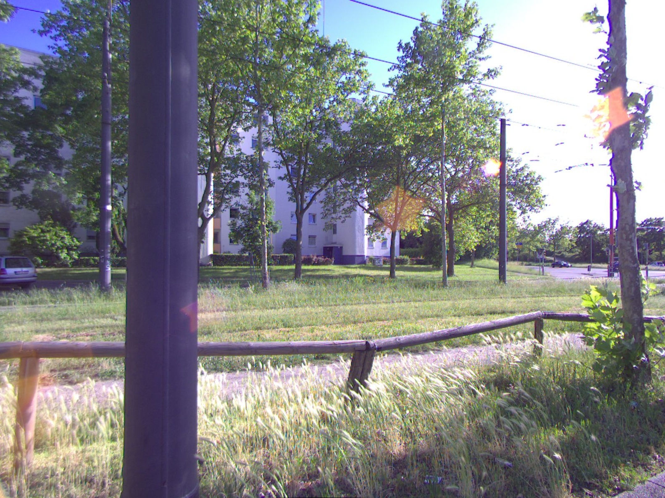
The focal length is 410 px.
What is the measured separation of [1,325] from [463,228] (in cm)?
3937

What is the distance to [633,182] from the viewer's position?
442cm

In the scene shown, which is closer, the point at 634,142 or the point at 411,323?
the point at 634,142

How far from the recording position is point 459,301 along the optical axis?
11.4 m

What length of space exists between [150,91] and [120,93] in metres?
0.13

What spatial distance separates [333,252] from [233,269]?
73.3ft

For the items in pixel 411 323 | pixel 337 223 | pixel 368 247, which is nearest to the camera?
pixel 411 323

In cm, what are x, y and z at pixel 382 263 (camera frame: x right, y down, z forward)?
(557, 162, 4606)

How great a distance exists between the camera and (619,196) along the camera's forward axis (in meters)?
4.39

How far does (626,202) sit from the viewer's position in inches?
173

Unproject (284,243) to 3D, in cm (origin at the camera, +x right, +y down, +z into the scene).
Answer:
(-570, -59, 4792)

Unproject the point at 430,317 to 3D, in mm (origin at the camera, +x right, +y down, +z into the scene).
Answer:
(2182, 1463, 9140)

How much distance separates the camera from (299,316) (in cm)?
887

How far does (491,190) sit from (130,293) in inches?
1000

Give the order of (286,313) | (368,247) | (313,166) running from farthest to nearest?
1. (368,247)
2. (313,166)
3. (286,313)

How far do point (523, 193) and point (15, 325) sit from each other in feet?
112

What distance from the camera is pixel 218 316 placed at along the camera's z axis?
818cm

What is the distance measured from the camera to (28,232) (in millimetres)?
31405

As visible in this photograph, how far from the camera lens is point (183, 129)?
197 centimetres

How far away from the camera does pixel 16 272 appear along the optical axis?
57.3 ft

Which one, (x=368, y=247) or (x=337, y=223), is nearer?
(x=337, y=223)

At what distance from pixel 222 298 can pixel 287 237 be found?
37.5 meters

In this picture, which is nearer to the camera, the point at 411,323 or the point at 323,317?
the point at 411,323
